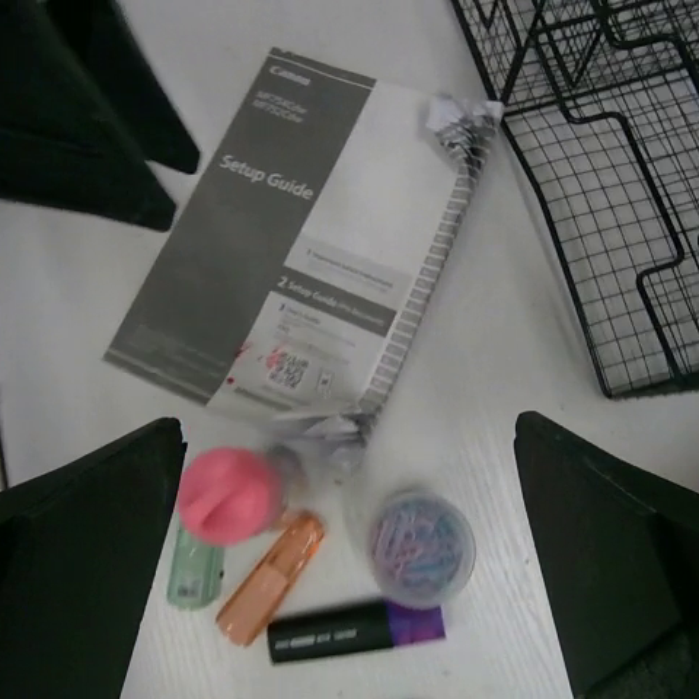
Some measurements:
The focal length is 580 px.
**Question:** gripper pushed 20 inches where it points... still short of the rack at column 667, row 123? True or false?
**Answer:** false

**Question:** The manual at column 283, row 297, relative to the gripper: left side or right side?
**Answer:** left

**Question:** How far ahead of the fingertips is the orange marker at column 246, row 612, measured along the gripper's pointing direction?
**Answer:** 0.8 inches

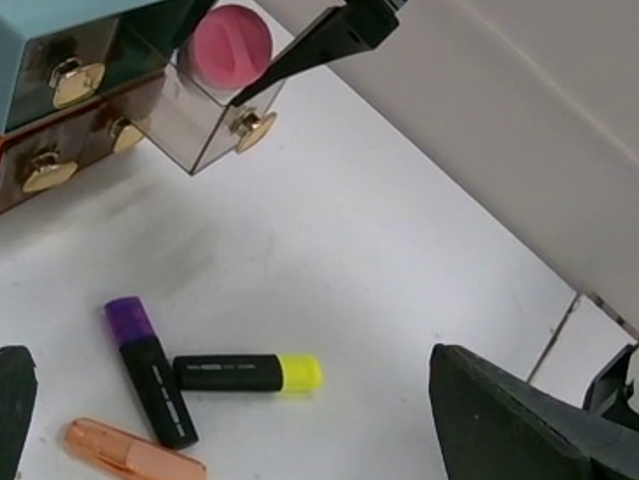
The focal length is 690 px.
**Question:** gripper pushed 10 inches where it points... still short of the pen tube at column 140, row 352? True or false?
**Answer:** false

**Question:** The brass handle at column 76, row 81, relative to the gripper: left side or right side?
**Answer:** left

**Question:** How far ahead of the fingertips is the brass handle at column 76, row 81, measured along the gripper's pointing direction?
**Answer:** 10.3 inches

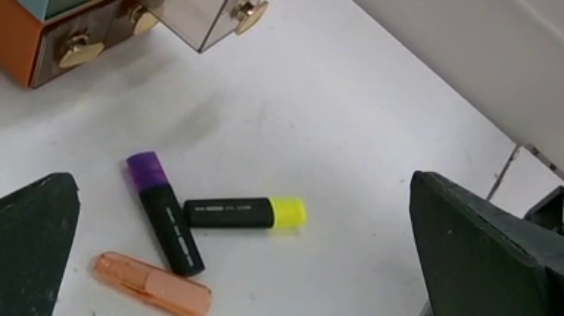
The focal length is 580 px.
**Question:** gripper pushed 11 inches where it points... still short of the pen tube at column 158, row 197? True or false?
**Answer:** false

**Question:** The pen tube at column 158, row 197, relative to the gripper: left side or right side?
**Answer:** left

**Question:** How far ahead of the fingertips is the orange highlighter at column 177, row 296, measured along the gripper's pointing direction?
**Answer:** 3.0 inches

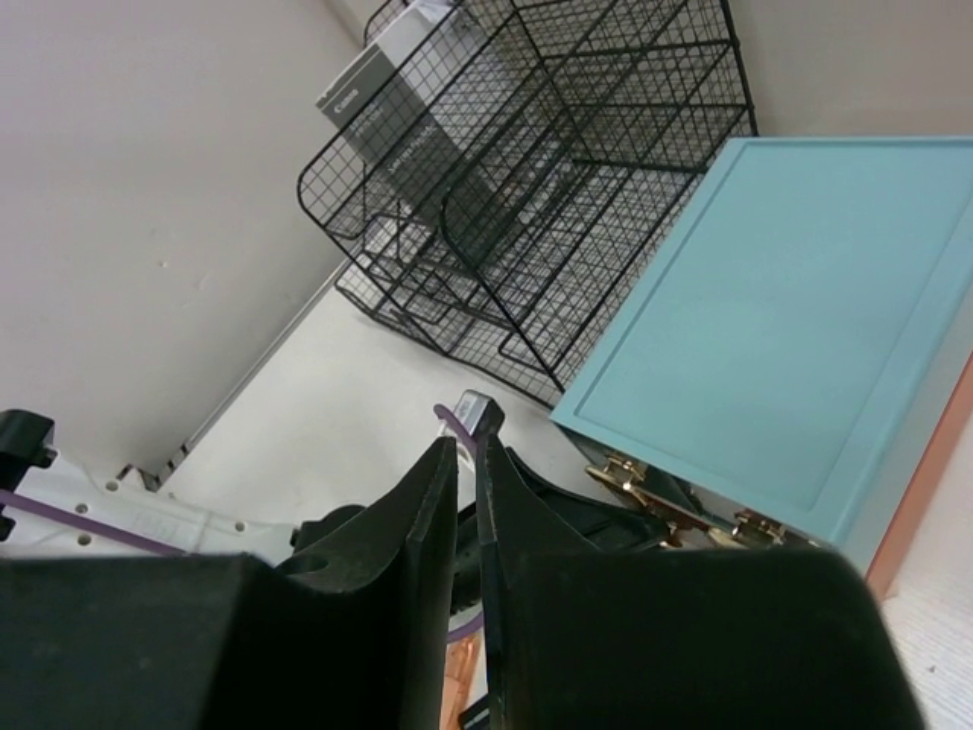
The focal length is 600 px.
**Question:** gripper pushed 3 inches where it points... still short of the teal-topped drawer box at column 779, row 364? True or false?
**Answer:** true

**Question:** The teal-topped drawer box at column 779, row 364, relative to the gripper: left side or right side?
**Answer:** right

